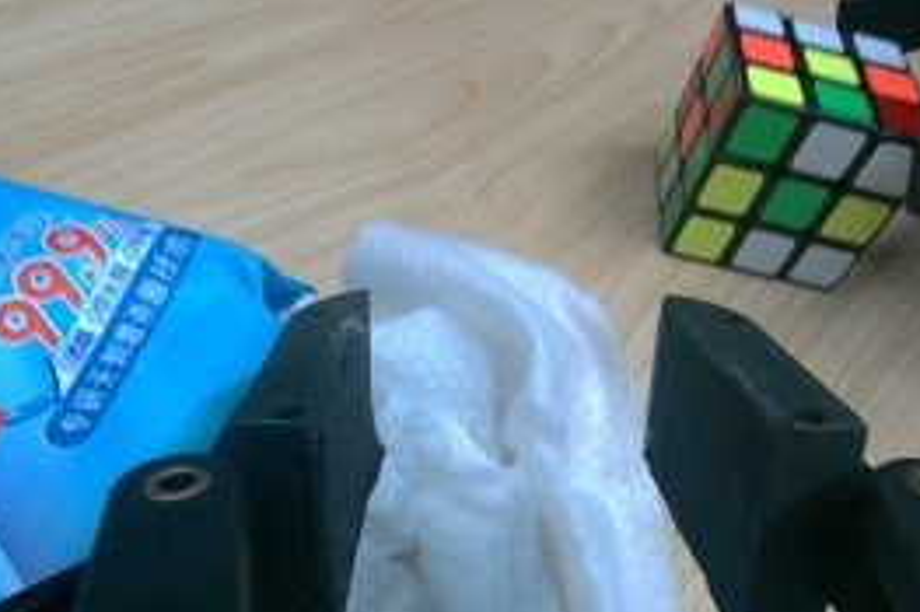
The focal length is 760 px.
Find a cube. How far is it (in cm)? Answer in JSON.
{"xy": [802, 117], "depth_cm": 19.3}
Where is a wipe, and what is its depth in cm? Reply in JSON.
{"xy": [512, 585], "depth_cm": 9.6}
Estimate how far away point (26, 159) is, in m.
0.214
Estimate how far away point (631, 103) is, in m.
0.288
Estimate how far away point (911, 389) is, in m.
0.213
